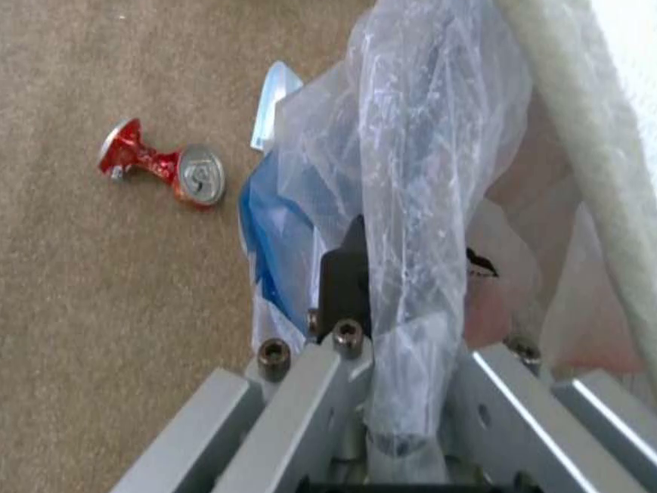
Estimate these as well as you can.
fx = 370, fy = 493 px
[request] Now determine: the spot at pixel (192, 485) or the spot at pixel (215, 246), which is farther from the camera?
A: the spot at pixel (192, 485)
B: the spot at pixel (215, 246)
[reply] B
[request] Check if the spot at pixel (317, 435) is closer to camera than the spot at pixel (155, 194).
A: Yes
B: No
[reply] A
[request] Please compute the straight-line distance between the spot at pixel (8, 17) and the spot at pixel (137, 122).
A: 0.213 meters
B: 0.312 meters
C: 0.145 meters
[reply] A
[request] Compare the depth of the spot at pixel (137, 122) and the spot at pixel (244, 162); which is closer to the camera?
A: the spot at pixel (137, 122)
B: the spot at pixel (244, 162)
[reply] A
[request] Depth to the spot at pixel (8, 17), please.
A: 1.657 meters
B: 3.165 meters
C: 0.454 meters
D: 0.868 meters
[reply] C
